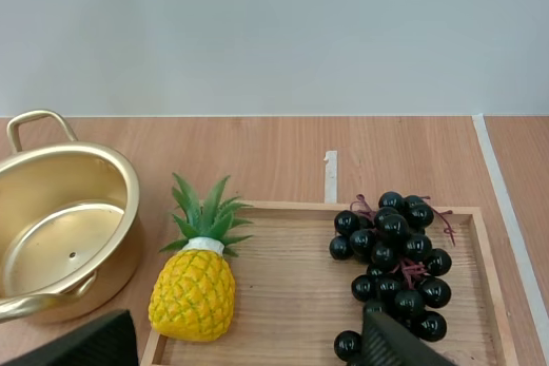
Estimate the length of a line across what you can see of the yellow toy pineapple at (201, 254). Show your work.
Physical size ≈ 12.7 cm
Opposite edges: (185, 340), (215, 184)
Apparent size = √((215 - 185)² + (340 - 184)²) = 159 px
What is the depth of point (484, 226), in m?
0.34
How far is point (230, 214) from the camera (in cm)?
32.1
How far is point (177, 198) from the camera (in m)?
0.33
